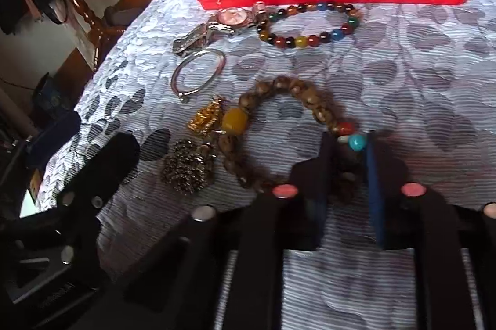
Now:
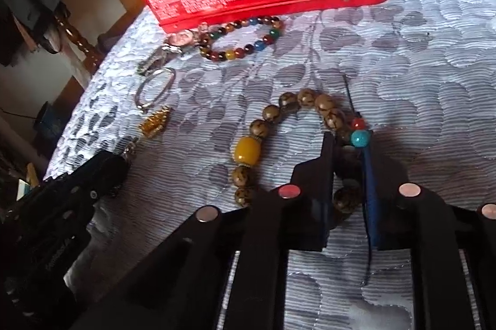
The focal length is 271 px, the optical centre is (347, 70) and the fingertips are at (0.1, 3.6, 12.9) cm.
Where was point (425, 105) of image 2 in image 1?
out of view
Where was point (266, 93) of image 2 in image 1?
[356, 90]
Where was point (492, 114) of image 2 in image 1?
out of view
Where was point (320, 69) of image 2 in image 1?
[415, 69]
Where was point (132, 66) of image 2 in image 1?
[163, 44]
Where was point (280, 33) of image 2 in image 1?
[358, 23]
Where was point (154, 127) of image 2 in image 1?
[206, 122]
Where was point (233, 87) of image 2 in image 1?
[311, 79]
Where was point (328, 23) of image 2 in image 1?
[412, 19]
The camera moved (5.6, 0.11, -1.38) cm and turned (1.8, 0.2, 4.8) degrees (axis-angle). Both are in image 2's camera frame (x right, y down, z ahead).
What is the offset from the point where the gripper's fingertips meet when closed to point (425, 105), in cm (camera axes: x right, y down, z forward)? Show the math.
In image 1: out of view, so can't triangulate
Estimated depth ~ 13.6 cm
Right of the camera = (x - centre x) * depth / focal length = (425 - 347) * 13.6 / 271 = 3.9 cm
Down from the camera = (y - centre y) * depth / focal length = (105 - 70) * 13.6 / 271 = 1.8 cm
From the fingertips = (right, down, depth) - fingertips = (3.9, 1.8, 13.6) - (0.1, 3.6, 12.9) = (3.8, -1.8, 0.7) cm
Would closing now pinch that exact spot? maybe
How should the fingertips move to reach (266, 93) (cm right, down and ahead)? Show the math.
In image 1: (356, 90)
Lens distortion: small
Without the rotation = (356, 90) rotated by (-1.8, -0.2, -4.8) degrees = (357, 98)
Disparity in x = 357 - 266 = 91 px
Pixels from centre = 357 - 347 = 10 px
Depth = (focal length * move right - pixels from centre * move ahead) / disparity = (271 * 5.6 - 10 * (-1.38)) / 91 = (1517.6 - (-13.8)) / 91 = 1531.4 / 91 = 16.8 cm
Right of the camera ~ -5.2 cm
Down from the camera ~ 1.5 cm
From the fingertips = (right, down, depth) - fingertips = (-5.2, 1.5, 16.8) - (0.1, 3.6, 12.9) = (-5.3, -2.1, 3.9) cm
Would closing now pinch that exact spot? no
